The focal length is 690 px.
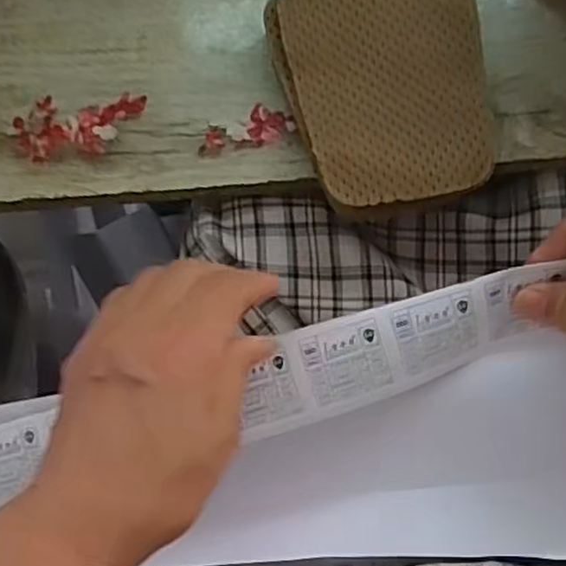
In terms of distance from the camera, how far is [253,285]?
0.290m

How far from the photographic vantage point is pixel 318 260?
1.267 feet

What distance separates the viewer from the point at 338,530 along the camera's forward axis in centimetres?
35.5

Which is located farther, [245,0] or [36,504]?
[245,0]

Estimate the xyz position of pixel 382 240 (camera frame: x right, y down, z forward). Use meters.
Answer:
(0.059, -0.022, 0.406)

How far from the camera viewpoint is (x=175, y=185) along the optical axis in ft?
1.303

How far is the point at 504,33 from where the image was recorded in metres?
0.391

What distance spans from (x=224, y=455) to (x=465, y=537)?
16.0 centimetres

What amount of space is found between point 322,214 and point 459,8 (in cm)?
12.3

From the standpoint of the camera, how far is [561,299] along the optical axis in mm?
302

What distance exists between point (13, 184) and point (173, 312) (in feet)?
0.611

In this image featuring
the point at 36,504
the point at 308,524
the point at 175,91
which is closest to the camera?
the point at 36,504

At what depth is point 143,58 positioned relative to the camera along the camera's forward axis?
417 millimetres

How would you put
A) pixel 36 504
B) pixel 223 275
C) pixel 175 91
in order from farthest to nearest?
pixel 175 91, pixel 223 275, pixel 36 504

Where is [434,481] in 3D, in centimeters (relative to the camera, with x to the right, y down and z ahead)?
(8.2, 10.7, 35.1)

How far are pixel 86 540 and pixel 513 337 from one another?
212 millimetres

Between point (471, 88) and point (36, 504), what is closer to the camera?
point (36, 504)

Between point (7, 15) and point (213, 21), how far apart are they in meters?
0.117

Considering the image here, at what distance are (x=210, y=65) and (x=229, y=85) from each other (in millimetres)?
16

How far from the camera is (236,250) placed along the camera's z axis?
0.390 meters

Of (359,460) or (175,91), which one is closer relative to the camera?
(359,460)

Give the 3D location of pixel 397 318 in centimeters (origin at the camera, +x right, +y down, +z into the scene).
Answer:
(5.4, 1.7, 31.5)

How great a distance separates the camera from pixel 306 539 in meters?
0.354
